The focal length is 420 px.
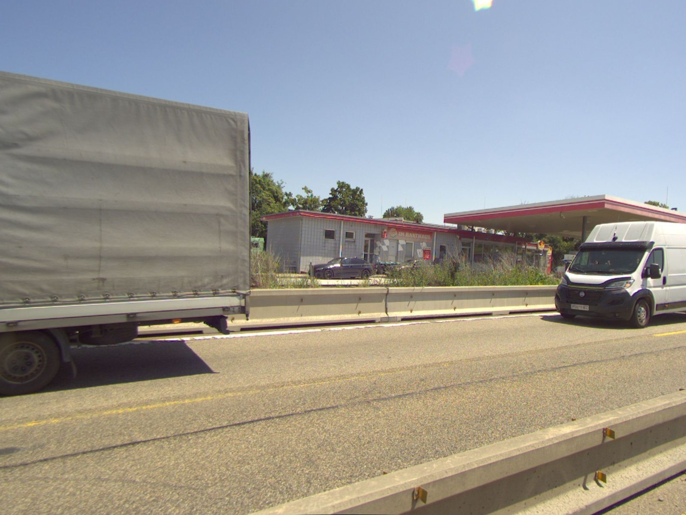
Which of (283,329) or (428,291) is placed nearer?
(283,329)

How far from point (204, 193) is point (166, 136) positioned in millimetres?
758

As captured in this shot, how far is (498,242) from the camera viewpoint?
1710 inches

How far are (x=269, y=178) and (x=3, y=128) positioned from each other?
2777 mm

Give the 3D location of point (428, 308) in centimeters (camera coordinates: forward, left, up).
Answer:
(1102, -224, -128)

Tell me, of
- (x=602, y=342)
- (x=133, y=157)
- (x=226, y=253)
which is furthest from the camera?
(x=602, y=342)

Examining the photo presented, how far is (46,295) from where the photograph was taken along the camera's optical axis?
14.6ft

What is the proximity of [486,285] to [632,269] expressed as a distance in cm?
361

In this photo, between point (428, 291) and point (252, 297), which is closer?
point (252, 297)

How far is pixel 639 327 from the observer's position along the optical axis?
32.2 feet

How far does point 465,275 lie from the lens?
12233mm

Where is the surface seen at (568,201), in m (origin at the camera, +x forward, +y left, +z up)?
(28.77, -15.49, 3.73)

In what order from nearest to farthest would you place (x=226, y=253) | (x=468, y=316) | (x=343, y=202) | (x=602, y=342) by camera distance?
(x=226, y=253) → (x=602, y=342) → (x=468, y=316) → (x=343, y=202)

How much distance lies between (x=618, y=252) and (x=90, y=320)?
13.4 meters

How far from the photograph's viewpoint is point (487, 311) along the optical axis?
12.0 meters

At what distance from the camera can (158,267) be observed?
16.5 ft

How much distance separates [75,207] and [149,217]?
29.0 inches

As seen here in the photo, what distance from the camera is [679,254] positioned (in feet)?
37.4

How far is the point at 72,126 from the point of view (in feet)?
14.9

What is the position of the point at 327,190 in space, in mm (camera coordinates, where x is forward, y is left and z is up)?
(61504, 2216, 9306)

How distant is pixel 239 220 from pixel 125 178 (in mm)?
1364

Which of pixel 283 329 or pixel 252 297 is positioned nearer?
pixel 252 297

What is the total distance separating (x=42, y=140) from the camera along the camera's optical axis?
14.3 feet
